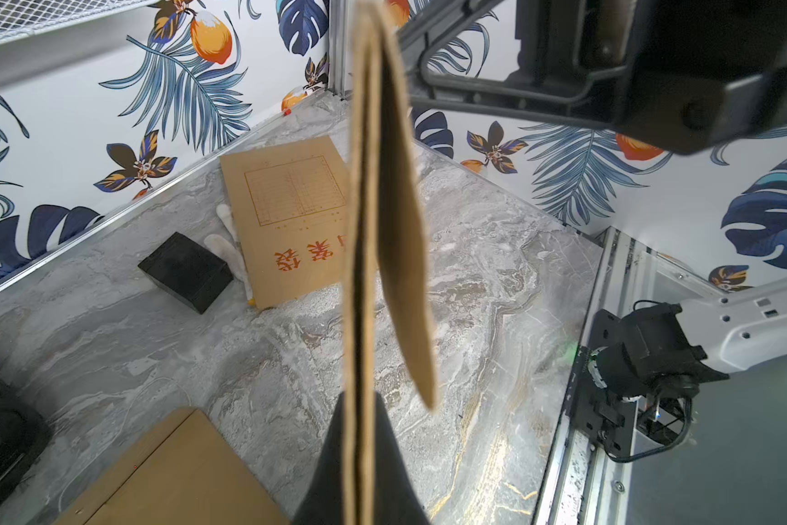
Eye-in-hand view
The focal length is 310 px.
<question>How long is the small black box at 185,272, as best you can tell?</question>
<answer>10.7 centimeters.</answer>
